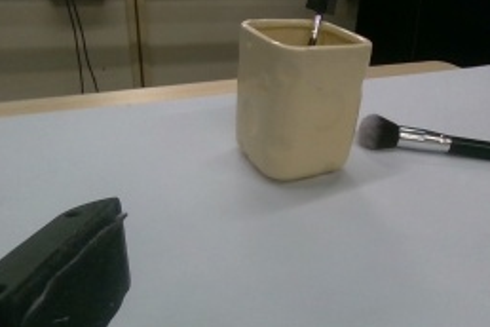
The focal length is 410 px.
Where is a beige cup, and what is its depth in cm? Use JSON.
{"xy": [299, 96], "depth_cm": 28.6}
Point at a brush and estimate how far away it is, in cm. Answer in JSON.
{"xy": [382, 134], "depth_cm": 39.0}
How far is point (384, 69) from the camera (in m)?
0.704
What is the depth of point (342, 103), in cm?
30.8
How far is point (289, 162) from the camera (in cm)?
31.7
